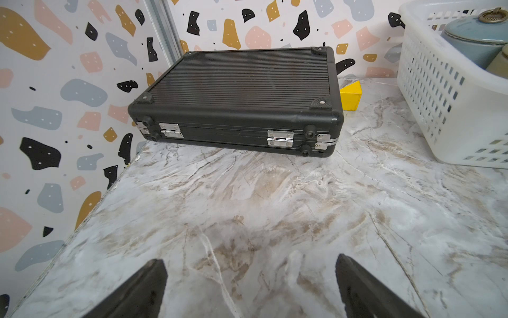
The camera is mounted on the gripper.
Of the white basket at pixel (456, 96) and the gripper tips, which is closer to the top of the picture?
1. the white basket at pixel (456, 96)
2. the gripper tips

1. the white basket at pixel (456, 96)

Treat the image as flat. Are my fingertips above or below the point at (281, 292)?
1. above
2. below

1. above

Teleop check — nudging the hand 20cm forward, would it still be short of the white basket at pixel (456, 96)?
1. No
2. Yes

1. No

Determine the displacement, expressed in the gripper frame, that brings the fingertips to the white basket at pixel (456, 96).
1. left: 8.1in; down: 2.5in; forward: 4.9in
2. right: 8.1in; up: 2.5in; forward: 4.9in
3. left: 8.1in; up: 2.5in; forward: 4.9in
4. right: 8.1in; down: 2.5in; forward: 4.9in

2. right: 8.1in; up: 2.5in; forward: 4.9in

